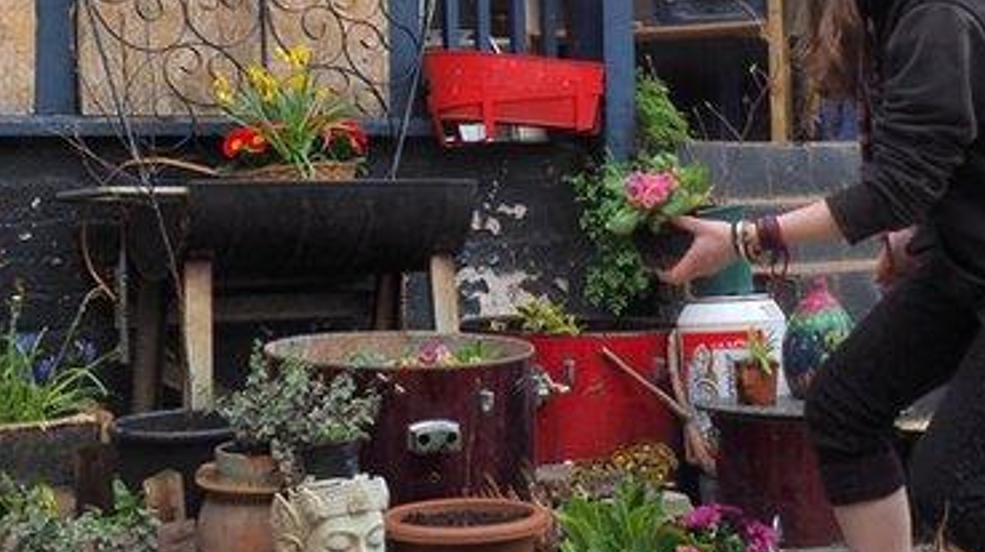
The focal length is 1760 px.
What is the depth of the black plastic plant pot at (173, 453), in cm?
447.7
